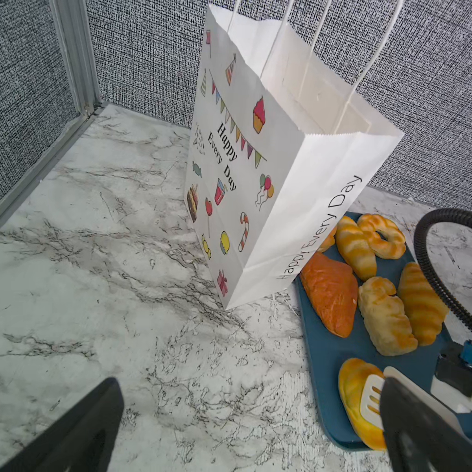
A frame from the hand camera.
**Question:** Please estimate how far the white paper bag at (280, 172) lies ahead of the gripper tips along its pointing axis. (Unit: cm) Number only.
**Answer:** 15

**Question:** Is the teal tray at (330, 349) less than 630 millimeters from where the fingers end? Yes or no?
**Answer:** Yes.

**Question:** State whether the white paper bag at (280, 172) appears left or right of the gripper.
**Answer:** right

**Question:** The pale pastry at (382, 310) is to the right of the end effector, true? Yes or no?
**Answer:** Yes.

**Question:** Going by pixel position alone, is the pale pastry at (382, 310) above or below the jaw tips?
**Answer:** Above.

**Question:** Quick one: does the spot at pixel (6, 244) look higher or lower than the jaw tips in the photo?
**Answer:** Higher.

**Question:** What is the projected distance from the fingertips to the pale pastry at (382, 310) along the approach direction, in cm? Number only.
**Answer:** 25

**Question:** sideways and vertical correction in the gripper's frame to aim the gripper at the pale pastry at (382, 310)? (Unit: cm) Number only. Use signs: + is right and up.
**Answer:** 21, -18

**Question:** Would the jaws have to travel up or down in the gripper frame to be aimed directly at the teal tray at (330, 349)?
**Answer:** down

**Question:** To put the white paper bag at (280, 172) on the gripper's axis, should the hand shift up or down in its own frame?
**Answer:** up

